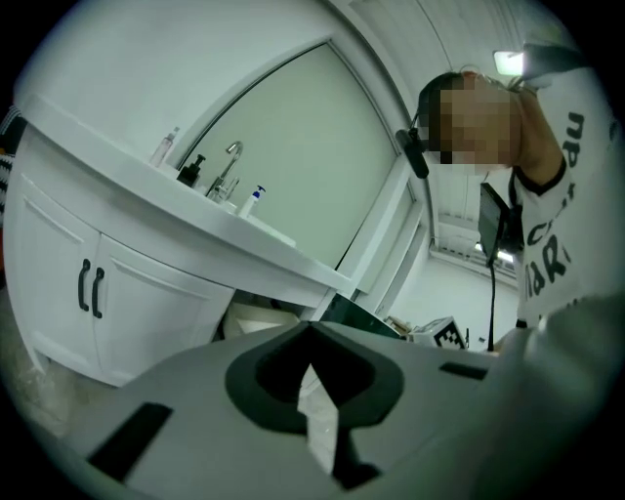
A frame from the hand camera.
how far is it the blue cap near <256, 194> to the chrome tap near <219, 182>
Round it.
It's about 0.17 m.
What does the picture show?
A wide-angle view of a white vanity with a tap, bottles and a mirror, with a person in a printed white shirt on the right and a grey and black gripper in front.
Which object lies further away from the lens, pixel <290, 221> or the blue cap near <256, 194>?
Pixel <290, 221> is the more distant one.
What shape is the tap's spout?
It is curved over like a hook.
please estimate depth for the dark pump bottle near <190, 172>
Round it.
Its depth is about 0.43 m.
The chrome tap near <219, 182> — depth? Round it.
Close to 0.52 m.
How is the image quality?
Slightly soft, with fisheye distortion and dark corners.
